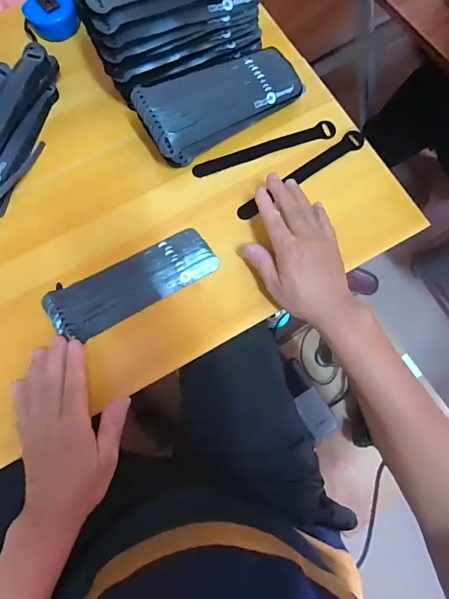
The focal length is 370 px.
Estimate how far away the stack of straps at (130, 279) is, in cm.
44.6
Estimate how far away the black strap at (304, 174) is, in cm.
48.1
